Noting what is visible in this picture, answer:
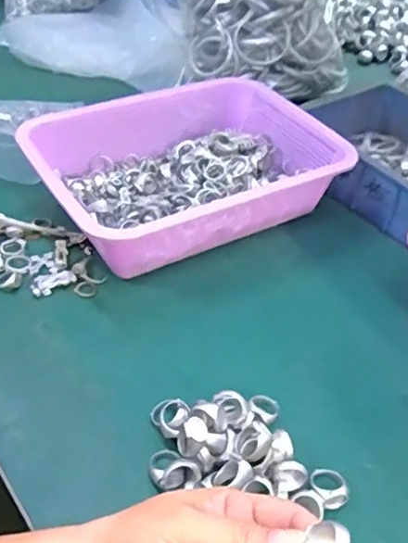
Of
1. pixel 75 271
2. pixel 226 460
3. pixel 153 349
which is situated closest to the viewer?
pixel 226 460

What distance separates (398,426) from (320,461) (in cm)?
7.4

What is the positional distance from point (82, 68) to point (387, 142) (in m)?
0.468

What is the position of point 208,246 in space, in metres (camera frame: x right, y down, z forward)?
(0.004, -0.025, 0.565)

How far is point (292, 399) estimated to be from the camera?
1.493 feet

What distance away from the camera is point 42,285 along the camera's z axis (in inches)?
20.61

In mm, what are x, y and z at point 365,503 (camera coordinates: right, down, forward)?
(113, 163, 393)

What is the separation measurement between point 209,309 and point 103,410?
5.48 inches

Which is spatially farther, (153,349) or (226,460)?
(153,349)

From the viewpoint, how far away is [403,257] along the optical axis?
591mm

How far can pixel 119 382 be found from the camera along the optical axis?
1.467 ft

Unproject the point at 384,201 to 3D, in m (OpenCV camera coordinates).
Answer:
(0.192, -0.074, 0.607)

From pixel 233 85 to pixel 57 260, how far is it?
313mm

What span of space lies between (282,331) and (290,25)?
0.429m

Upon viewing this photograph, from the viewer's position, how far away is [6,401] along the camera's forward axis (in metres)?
0.429

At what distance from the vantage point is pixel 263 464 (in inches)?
15.12

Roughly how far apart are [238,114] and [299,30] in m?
0.136

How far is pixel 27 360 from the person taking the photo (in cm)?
46.0

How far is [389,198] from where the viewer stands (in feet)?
1.968

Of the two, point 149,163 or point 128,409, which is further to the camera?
point 149,163

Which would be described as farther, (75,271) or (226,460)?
(75,271)

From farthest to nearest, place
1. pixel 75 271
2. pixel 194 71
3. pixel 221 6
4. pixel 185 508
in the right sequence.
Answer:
pixel 194 71
pixel 221 6
pixel 75 271
pixel 185 508

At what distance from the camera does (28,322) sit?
49.2 centimetres
